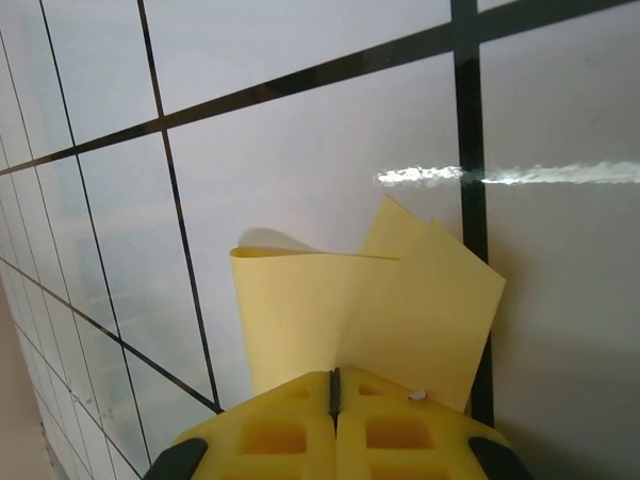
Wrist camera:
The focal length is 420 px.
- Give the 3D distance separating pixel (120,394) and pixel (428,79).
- 0.257 m
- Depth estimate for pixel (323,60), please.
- It's about 0.078 m away.
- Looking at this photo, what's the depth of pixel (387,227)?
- I'd estimate 0.076 m.
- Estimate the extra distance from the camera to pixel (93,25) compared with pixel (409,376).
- 0.073 m farther.
